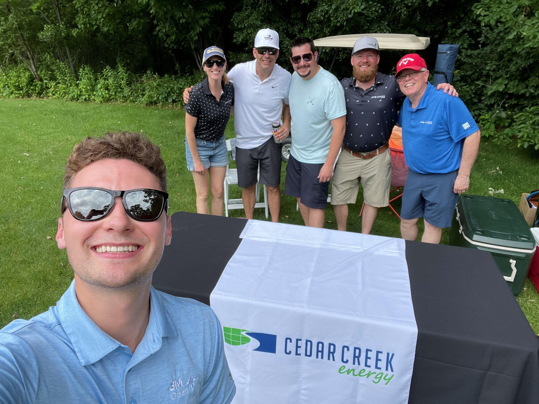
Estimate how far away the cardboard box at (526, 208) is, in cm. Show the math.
Endpoints: (523, 193), (531, 226)
True size: about 41.0 cm
Apparent size = sqrt((531 - 523)^2 + (226 - 193)^2) = 34 px
Focal length: about 410 px
Distance = focal length * true size / apparent size = 410 * 41.0 / 34 = 494.4 cm
